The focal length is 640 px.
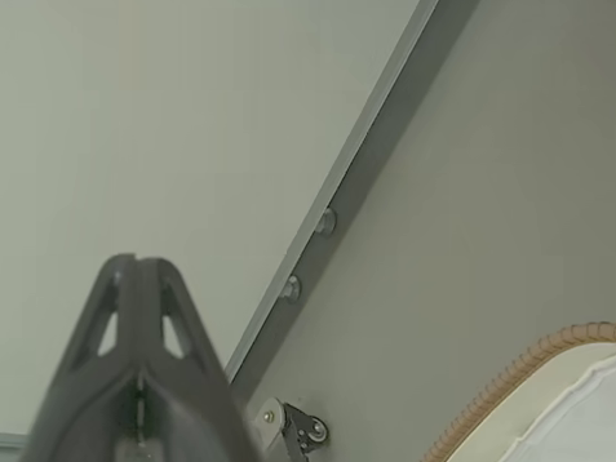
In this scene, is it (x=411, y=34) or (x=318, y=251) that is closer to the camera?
(x=411, y=34)

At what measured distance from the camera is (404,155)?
2.593 feet

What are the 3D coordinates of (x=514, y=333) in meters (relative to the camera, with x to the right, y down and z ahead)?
(0.173, 0.090, 0.630)

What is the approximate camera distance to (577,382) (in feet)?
1.448

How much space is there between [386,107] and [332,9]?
0.201 m

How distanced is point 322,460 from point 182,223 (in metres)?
0.342

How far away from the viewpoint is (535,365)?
17.09 inches

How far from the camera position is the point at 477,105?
71.3cm

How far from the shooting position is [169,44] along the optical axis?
0.608 m

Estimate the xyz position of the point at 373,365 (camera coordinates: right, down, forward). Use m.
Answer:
(0.070, 0.154, 0.775)

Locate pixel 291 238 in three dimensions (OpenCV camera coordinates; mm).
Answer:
(-22, 9, 807)

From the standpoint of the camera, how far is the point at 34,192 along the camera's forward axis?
63.8 cm

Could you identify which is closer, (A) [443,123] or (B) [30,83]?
(B) [30,83]

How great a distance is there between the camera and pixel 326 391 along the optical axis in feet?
2.757

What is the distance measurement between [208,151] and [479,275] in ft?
0.959

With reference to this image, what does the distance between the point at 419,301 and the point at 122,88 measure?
38.4cm

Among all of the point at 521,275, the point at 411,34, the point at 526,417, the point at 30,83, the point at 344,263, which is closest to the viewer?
the point at 526,417

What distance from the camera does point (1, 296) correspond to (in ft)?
2.282

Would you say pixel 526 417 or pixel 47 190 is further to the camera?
pixel 47 190

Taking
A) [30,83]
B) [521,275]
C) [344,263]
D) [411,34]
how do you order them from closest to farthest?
[30,83] → [521,275] → [411,34] → [344,263]

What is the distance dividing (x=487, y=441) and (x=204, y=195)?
1.264 ft

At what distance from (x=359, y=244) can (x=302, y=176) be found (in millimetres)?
126

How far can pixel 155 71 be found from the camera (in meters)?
0.618
